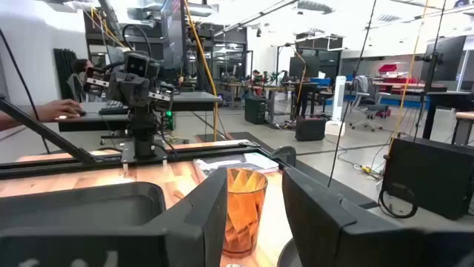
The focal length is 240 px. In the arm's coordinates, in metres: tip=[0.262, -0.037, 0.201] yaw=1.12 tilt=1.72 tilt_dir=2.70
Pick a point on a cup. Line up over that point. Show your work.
Cup: at (255, 178)
Going straight down, the gripper lands: below the picture
Gap right in the picture ≈ 0.023 m
Gap up in the picture ≈ 0.262 m
Picture right, in the arm's axes = (cos(yaw), sin(yaw)) = (cos(1.12), sin(1.12)) = (0.436, 0.900)
Picture up, in the arm's axes = (-sin(yaw), cos(yaw)) = (-0.900, 0.436)
Move = gap right × picture right + gap up × picture up = 0.023 × (0.436, 0.900) + 0.262 × (-0.900, 0.436) = (-0.226, 0.135) m
Target = tip + move = (0.262, -0.037) + (-0.226, 0.135) = (0.036, 0.098) m
Length of the move = √((-0.226)² + 0.135²) = 0.263 m
Lined up to begin with (within 0.02 m)? 0.263 ≥ 0.02, so no
